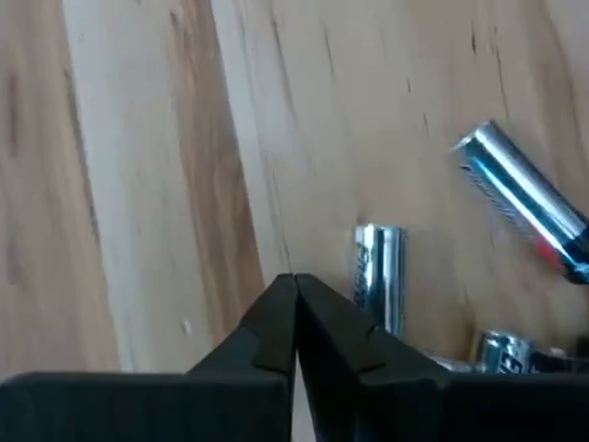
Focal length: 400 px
The silvery-grey battery near (572, 243) remains still. In the picture, must the silver-and-black battery near (501, 351) travel down or up to get to it?
Up.

which way to slide the silvery-grey battery near (572, 243) so it lines up with the gripper, left or right in the photo?
Left.

Moving the gripper left: does that take it away from the silver-and-black battery near (501, 351)?
Yes.

